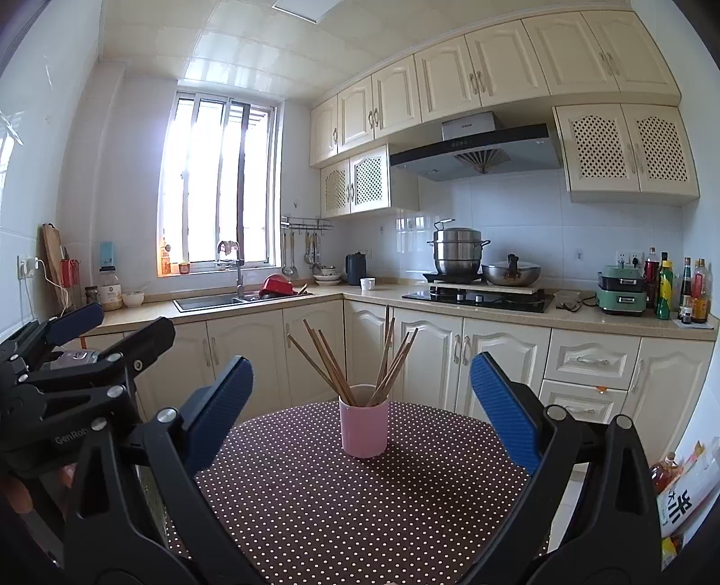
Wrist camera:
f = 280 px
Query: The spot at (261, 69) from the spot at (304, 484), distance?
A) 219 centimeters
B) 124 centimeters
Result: A
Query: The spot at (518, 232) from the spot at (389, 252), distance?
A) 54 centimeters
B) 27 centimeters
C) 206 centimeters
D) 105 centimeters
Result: D
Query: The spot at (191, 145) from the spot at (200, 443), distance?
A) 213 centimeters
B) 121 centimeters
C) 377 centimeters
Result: A
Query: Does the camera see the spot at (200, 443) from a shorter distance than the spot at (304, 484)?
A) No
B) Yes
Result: B
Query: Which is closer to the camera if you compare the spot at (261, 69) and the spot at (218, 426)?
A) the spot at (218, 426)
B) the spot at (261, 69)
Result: A
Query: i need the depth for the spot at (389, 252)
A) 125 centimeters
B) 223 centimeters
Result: B
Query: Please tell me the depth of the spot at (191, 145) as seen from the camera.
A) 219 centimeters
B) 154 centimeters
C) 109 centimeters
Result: B
